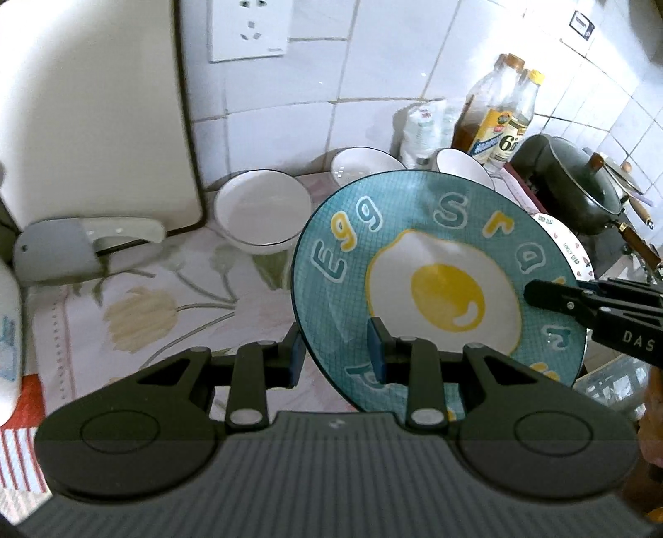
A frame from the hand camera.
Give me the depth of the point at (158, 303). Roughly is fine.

32 cm

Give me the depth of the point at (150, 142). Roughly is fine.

27 cm

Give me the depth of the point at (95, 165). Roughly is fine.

25 cm

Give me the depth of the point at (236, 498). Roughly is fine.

4 cm

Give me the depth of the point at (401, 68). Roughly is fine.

37 cm

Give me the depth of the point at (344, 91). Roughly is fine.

38 cm

